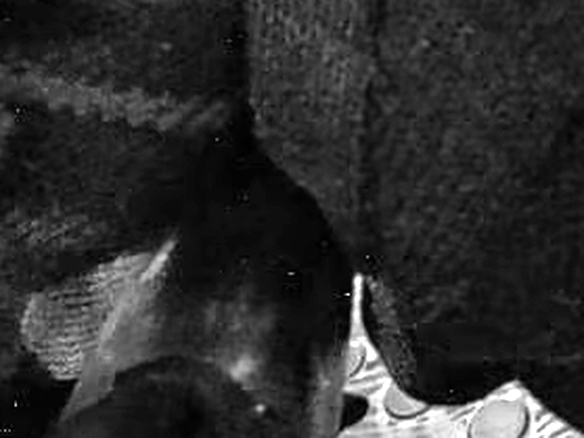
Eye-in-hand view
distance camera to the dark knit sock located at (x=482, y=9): 5.5 cm
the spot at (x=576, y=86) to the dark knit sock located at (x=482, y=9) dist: 1.0 cm
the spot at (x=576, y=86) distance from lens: 5.9 cm
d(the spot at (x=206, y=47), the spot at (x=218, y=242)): 1.4 cm
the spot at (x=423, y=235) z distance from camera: 6.1 cm
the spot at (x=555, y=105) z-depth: 5.9 cm
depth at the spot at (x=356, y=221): 6.3 cm
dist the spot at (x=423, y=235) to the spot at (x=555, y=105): 1.3 cm
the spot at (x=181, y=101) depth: 6.1 cm
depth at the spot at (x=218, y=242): 6.3 cm
